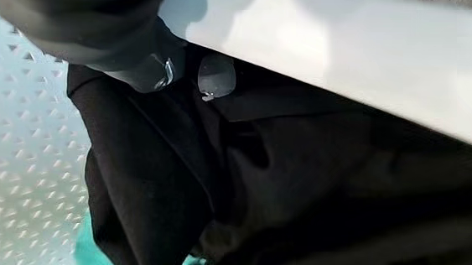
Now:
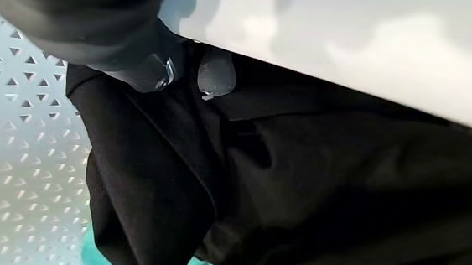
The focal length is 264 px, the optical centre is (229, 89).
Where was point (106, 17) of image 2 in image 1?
on the gripper
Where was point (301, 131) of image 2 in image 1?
moved
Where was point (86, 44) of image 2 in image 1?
on the gripper
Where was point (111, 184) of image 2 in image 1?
on the gripper
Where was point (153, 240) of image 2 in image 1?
on the gripper
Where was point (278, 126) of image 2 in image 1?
moved
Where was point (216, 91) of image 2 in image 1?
moved
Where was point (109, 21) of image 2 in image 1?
on the gripper
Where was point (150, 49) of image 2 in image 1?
on the gripper
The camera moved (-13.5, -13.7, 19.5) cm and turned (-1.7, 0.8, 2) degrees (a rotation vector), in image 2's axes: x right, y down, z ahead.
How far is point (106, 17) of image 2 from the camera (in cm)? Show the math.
In image 1: it moves with the camera, so can't triangulate
Estimated depth ≈ 6.5 cm
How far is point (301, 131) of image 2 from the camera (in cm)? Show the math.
In image 1: it moved, so can't triangulate
Estimated depth ≈ 10.9 cm
